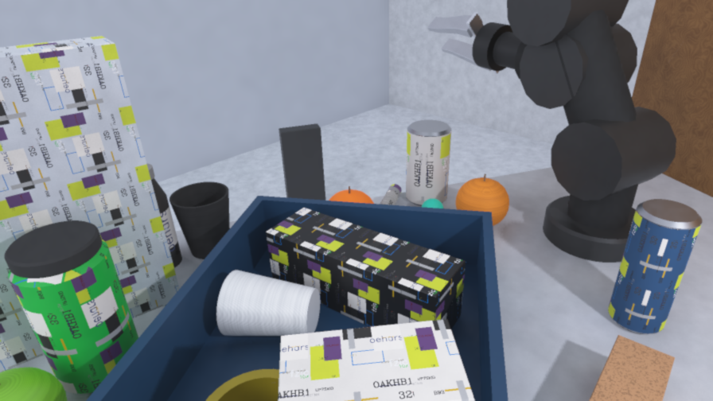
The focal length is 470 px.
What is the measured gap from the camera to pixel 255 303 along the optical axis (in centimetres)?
46.0

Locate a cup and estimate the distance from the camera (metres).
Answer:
[266,306], 0.459 metres

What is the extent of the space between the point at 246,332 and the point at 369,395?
21.7cm

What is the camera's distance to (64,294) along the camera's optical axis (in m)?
0.39

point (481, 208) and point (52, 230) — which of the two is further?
point (481, 208)

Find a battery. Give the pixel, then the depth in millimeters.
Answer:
(391,195), 732 millimeters

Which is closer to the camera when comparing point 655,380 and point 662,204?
point 655,380

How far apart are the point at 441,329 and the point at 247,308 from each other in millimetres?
212

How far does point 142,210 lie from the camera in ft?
1.62

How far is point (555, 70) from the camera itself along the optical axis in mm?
585

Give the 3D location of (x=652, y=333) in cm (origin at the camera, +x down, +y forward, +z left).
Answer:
(13.6, 48.0, -30.2)

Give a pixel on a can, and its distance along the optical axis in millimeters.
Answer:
(427, 161), 697 millimeters

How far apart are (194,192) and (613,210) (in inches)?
21.42

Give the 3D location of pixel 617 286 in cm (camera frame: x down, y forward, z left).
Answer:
(8.9, 49.0, -27.1)

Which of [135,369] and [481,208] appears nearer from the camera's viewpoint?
[135,369]

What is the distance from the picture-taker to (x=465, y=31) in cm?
70.4

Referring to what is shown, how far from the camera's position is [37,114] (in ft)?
1.34

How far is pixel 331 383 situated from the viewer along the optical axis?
296mm

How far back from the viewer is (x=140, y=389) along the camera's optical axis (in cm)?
38.9

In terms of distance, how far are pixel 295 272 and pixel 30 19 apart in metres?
2.52
